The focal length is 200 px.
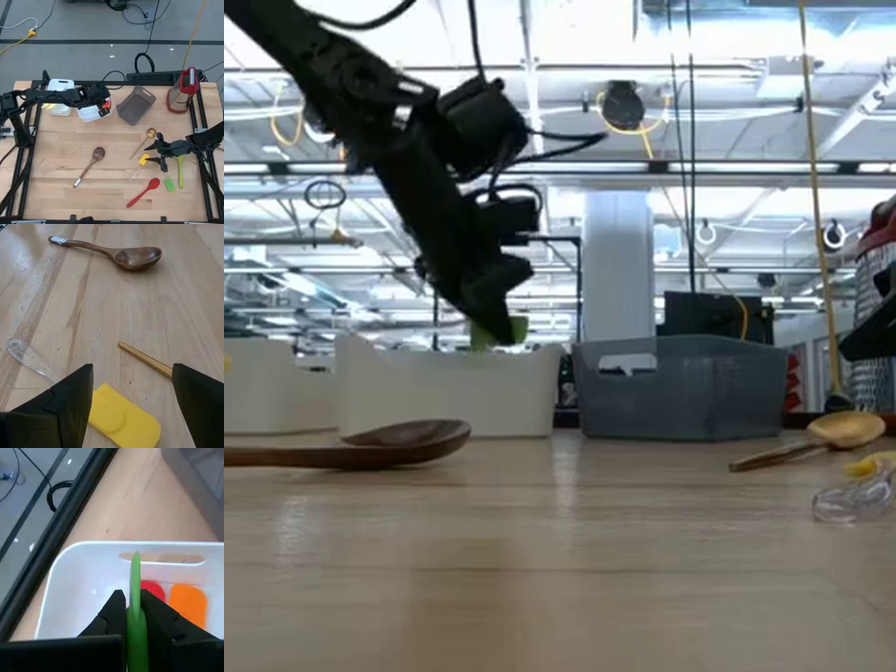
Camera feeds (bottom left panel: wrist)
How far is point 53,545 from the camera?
226mm

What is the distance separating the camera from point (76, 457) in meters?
1.51

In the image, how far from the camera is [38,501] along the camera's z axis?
1.50 meters

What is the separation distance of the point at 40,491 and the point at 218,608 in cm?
160.3

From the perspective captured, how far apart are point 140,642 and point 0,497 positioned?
1.92m

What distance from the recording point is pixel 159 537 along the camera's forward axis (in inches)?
7.88

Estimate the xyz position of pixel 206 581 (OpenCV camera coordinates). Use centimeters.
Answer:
(7.7, 1.8, 16.3)

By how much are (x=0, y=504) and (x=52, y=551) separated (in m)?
1.70

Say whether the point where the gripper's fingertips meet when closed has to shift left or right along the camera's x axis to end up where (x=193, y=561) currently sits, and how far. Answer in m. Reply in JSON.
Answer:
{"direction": "right", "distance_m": 0.062}

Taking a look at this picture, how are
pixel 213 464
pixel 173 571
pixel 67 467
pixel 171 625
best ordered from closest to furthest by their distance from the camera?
1. pixel 171 625
2. pixel 173 571
3. pixel 213 464
4. pixel 67 467

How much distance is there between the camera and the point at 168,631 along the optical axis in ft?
0.20

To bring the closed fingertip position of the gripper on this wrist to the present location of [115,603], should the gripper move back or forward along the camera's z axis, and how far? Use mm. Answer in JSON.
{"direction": "back", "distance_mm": 23}

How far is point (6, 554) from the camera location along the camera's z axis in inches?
56.99

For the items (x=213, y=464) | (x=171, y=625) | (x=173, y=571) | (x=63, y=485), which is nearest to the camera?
(x=171, y=625)

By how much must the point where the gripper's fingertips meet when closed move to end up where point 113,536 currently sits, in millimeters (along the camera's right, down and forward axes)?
(-9, -45, 109)

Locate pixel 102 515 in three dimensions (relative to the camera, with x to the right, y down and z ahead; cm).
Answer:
(-1.1, -5.1, 23.1)

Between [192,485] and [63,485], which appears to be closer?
[192,485]

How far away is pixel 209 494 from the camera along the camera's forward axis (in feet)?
0.65

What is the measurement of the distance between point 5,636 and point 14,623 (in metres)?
0.01

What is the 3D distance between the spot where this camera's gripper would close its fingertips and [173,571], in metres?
0.07

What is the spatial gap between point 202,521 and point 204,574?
5.8cm

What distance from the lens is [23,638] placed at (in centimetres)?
21.5

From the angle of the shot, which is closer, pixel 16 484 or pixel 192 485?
pixel 192 485

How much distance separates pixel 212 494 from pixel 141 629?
0.17m

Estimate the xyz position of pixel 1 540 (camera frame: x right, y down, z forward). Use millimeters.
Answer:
(-828, -142, 1508)

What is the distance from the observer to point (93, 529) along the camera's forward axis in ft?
0.75

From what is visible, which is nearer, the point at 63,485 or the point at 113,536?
the point at 113,536
